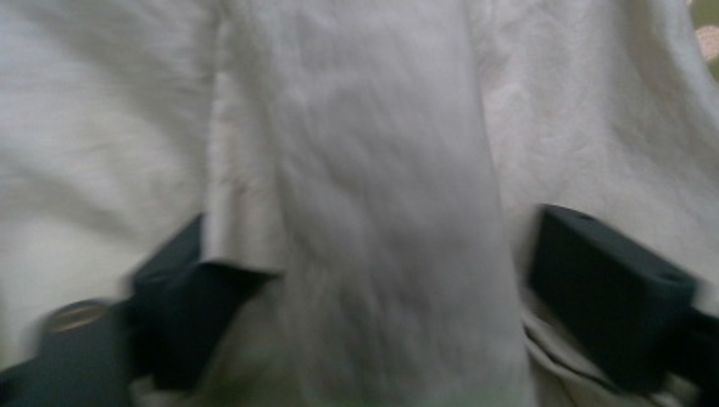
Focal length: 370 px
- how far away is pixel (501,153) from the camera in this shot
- Estimated at 0.083 m.
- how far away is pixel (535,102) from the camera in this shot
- Estimated at 0.084 m.
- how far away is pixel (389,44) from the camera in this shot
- Estimated at 0.060 m.
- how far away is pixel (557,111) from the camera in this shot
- Estimated at 0.084 m.
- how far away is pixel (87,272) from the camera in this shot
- Estimated at 0.084 m.
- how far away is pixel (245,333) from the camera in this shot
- Estimated at 0.080 m.
